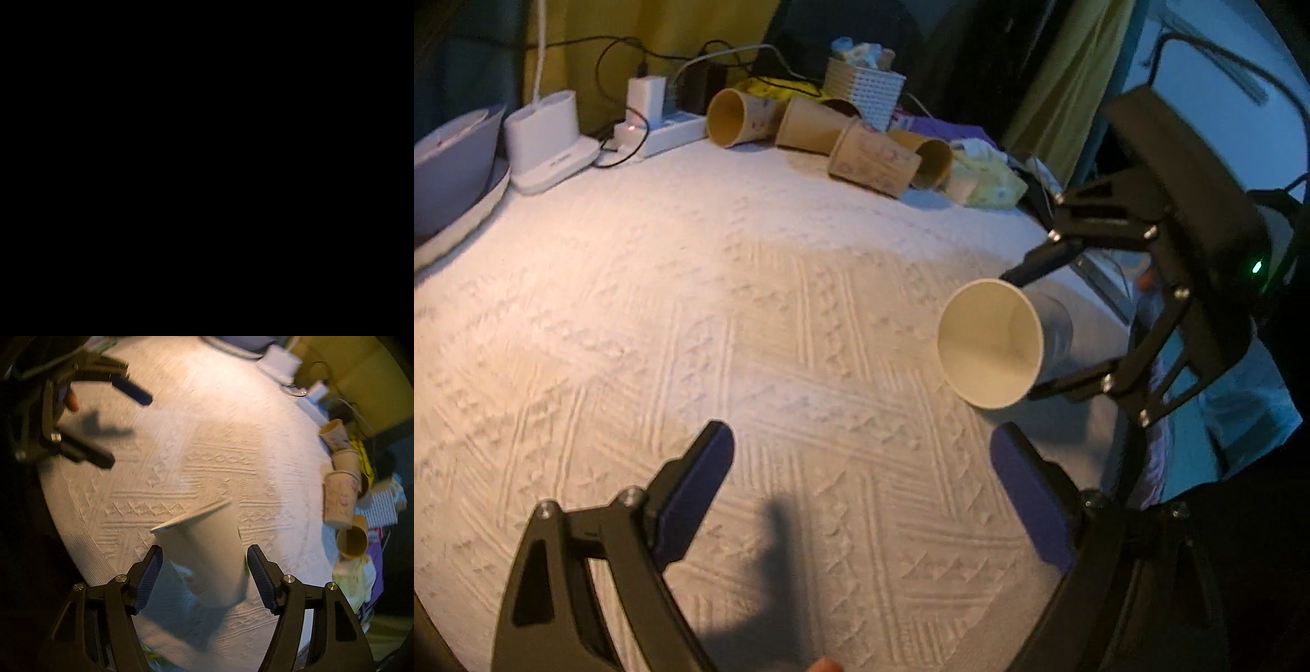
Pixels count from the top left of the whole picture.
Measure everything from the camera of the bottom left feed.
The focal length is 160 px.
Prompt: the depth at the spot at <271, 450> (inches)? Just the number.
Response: 8.3

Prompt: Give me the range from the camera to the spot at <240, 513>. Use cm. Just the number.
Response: 17.8

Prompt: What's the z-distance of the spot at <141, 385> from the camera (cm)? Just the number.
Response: 17.7

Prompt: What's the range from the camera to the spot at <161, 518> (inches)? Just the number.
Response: 6.1

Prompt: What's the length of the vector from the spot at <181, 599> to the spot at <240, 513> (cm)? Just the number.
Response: 11.4

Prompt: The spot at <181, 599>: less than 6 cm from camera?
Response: no

